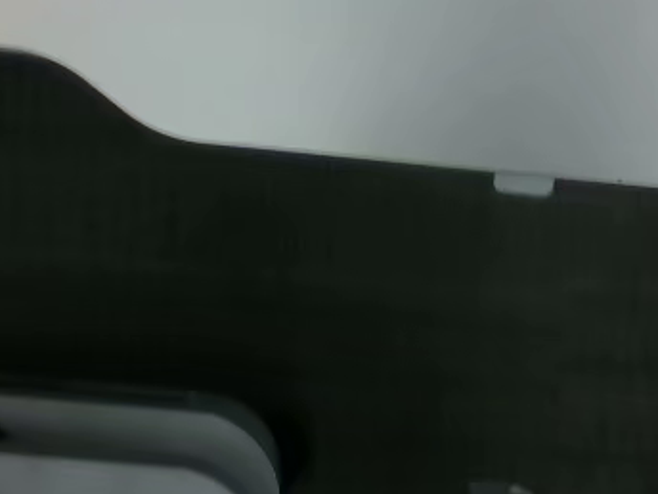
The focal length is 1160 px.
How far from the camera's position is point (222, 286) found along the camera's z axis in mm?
1298

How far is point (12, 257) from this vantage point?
1.288m

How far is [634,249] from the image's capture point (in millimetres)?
1309

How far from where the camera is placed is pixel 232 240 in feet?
4.245

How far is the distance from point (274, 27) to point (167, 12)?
0.124ft

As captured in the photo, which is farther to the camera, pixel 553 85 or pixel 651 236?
pixel 651 236

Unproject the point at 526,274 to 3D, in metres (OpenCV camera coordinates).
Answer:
(0.221, 0.031, 1.307)

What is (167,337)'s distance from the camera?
1.302 m

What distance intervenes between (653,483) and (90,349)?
25.62 inches

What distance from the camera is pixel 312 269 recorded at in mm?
1299

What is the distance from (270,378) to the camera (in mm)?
1308

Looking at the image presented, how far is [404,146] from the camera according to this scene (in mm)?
413

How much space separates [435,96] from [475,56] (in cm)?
2.0

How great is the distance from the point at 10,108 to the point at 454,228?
1.667 ft

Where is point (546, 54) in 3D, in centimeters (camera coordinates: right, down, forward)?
(7.6, -6.8, 41.3)

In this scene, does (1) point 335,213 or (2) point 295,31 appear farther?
(1) point 335,213

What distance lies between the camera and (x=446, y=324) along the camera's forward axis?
1.308 metres

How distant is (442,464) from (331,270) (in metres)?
0.253

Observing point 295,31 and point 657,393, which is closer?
point 295,31

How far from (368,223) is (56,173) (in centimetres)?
35.0

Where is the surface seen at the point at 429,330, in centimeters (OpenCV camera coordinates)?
(11.3, 9.4, 130.8)
